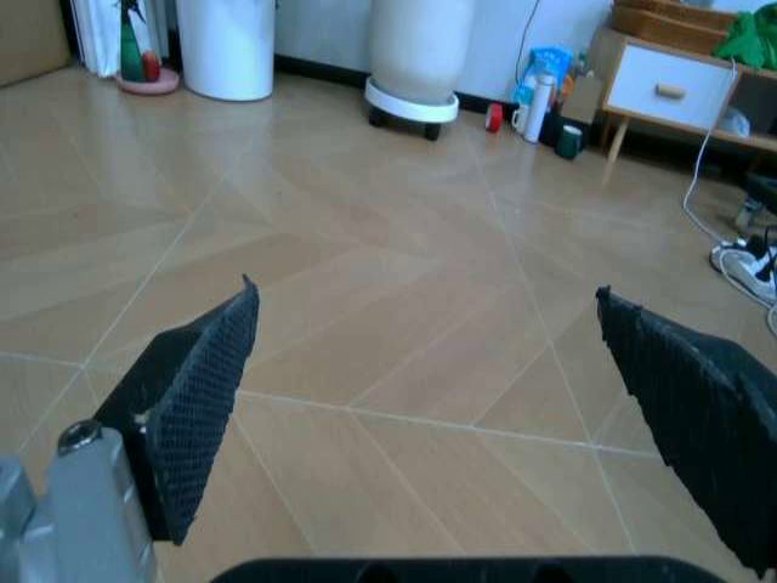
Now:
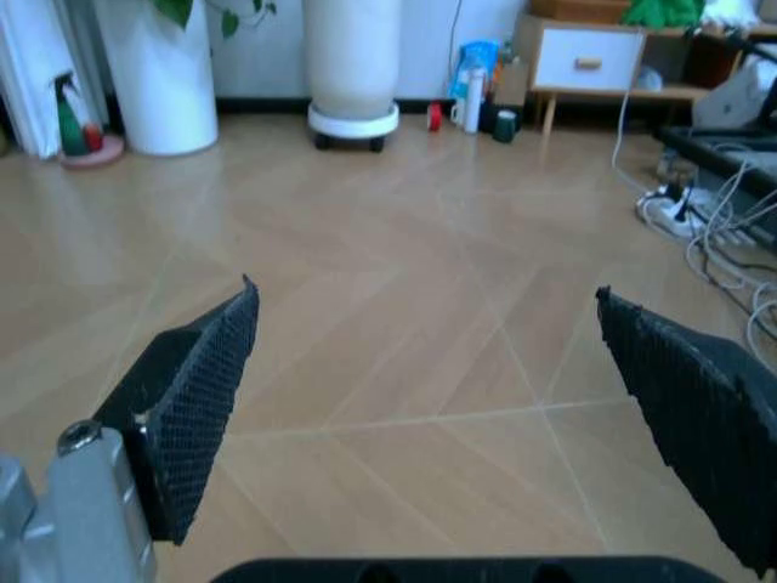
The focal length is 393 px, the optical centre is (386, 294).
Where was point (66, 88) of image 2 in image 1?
[131, 10]
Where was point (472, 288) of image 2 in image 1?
[522, 299]
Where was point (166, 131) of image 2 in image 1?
[222, 76]
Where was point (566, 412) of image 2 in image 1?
[620, 458]
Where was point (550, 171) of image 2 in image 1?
[614, 198]
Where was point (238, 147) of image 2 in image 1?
[291, 106]
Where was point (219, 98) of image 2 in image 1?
[277, 54]
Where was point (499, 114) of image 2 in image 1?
[565, 128]
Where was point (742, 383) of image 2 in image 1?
on the gripper
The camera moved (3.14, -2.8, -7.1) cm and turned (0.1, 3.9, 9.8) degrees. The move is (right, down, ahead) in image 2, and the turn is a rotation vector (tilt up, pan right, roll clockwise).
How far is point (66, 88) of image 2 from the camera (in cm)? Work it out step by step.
Same point in image 1: (131, 10)
Lens distortion: small, but non-square pixels can throw off triangulation
Depth ≈ 137.0 cm
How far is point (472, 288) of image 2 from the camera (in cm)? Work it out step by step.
Same point in image 1: (522, 299)
Lens distortion: small
Corrected for the turn = (522, 299) rotated by (-0.1, -3.9, -9.8) degrees = (492, 279)
Disparity in x = 492 - 472 = 20 px
Pixels from centre = 492 - 386 = 106 px
Depth = (focal length * move right - pixels from centre * move ahead) / disparity = (393 * 3.14 - 106 * (-7.1)) / 20 = (1234.02 - (-752.6)) / 20 = 1986.62 / 20 = 99.3 cm
